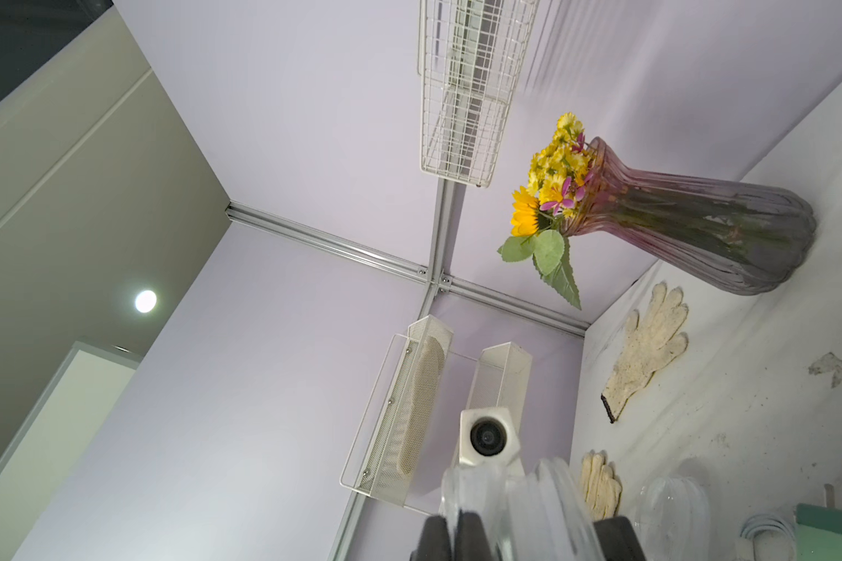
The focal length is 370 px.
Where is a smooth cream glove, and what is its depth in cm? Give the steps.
Pixel: (652, 348)
Edge pixels: (601, 399), (682, 303)
Size in pixels = √((682 - 601)² + (399 - 303)²) = 126 px
True size ≈ 21.1 cm
Depth = focal length × true size / size in pixels = 370 × 21.1 / 126 = 62.0 cm
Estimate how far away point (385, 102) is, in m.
0.57
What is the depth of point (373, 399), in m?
0.81
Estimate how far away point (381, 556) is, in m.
0.70
